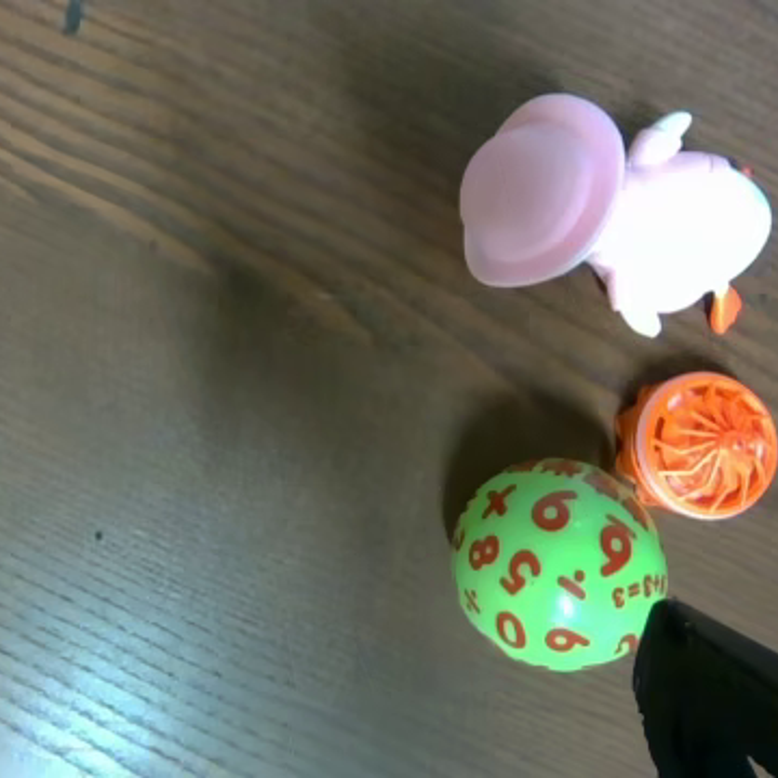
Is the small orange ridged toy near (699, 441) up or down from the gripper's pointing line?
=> down
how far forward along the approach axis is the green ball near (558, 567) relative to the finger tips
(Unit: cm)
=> 8.6 cm
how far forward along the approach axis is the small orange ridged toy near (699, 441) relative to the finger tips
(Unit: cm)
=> 14.1 cm
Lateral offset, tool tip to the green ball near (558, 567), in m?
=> right 0.077 m
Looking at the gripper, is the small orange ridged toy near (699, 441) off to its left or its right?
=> right
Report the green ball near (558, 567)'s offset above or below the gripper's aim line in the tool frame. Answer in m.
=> down 0.060 m
